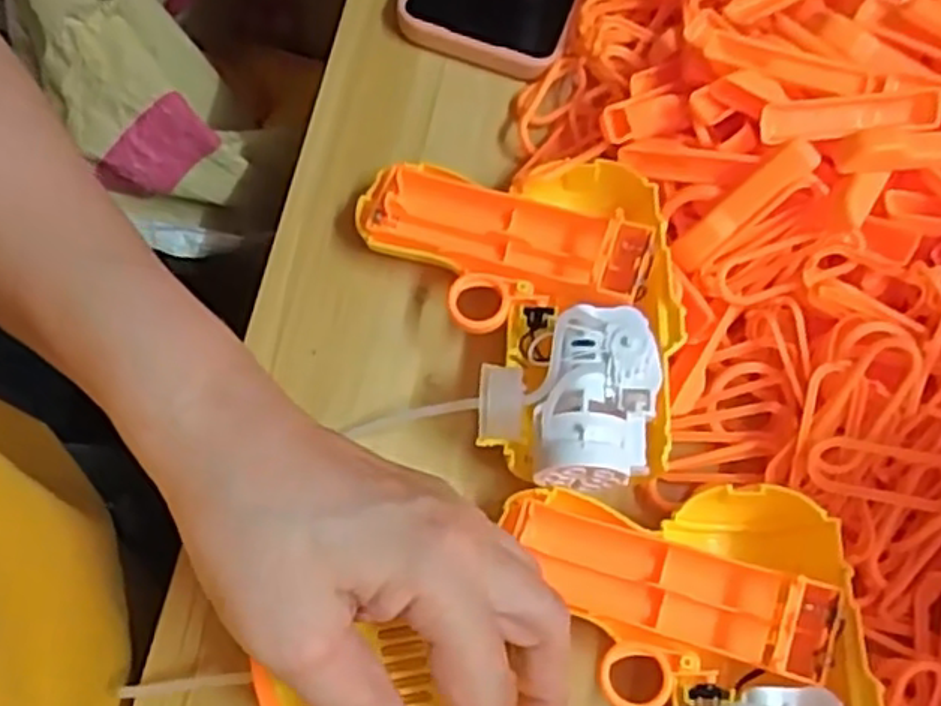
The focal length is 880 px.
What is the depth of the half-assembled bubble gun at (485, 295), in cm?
34.5
